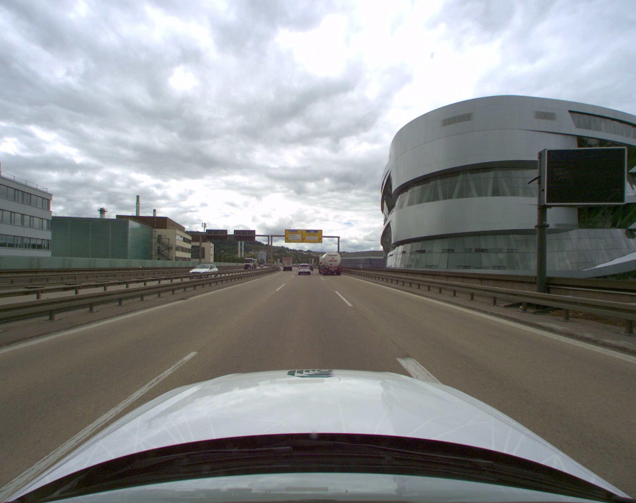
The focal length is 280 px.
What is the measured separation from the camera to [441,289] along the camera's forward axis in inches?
598

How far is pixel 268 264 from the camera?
59109mm

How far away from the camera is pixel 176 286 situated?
13.4m

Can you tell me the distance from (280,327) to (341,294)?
25.8 feet

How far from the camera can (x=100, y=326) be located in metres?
6.94

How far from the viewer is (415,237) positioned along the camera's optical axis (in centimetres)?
6810

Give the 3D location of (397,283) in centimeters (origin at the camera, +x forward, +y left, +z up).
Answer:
(2035, -568, -227)

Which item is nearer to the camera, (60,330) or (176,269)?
(60,330)

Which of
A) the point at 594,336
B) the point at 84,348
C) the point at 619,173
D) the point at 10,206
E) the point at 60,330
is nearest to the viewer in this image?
the point at 84,348

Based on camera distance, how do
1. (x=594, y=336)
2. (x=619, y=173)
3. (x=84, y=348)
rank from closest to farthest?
(x=84, y=348) → (x=594, y=336) → (x=619, y=173)

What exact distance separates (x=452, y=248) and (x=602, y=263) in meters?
33.8

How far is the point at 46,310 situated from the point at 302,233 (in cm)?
5373

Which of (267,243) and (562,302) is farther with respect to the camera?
(267,243)

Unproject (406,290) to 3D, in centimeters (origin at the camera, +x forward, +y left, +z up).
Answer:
(1594, -495, -219)

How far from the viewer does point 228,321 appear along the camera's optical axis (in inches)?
295

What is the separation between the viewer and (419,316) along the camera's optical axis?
8071mm

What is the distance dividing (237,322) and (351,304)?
15.6ft

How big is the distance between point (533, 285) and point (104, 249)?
95.7m

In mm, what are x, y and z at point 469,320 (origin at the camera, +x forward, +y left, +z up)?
(7440, -3970, -1808)

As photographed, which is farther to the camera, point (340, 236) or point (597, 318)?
point (340, 236)

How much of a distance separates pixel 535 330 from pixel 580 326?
3.21 feet

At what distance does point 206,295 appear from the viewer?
14337mm

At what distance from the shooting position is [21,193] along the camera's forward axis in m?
43.7
